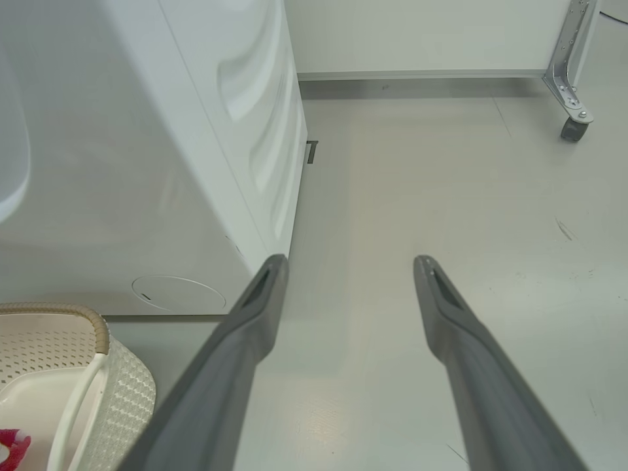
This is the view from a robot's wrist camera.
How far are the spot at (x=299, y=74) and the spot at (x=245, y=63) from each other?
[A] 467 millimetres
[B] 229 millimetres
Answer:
A
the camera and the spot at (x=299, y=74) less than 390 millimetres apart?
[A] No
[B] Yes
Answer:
A
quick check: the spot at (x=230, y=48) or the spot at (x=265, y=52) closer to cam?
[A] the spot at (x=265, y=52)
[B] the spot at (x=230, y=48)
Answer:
B
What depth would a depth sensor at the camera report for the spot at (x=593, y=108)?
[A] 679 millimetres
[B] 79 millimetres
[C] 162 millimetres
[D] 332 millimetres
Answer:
A
